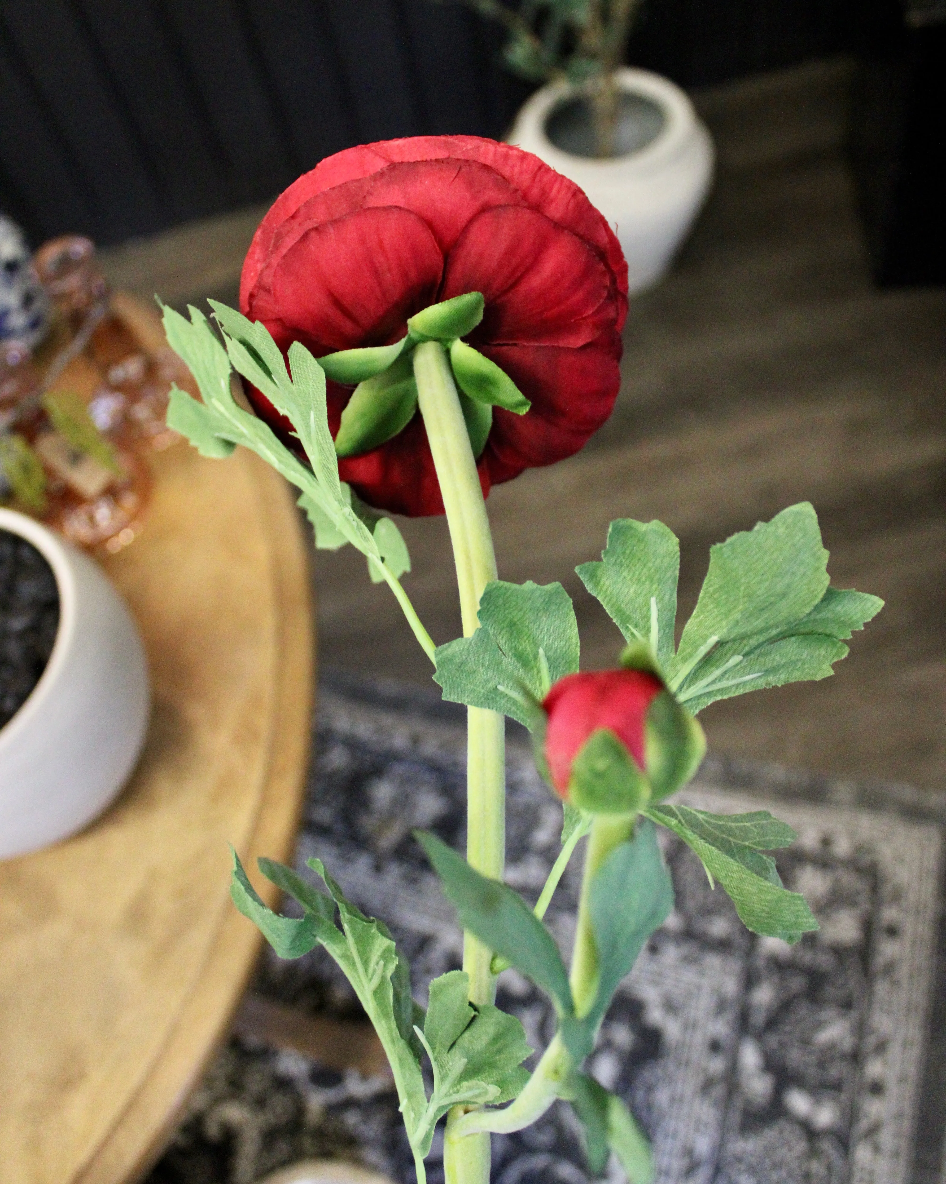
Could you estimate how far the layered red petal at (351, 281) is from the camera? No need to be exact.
15 inches
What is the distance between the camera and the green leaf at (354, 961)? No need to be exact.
16 inches
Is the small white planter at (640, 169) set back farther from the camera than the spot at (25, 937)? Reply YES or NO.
YES
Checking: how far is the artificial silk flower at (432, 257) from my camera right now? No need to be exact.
15 inches
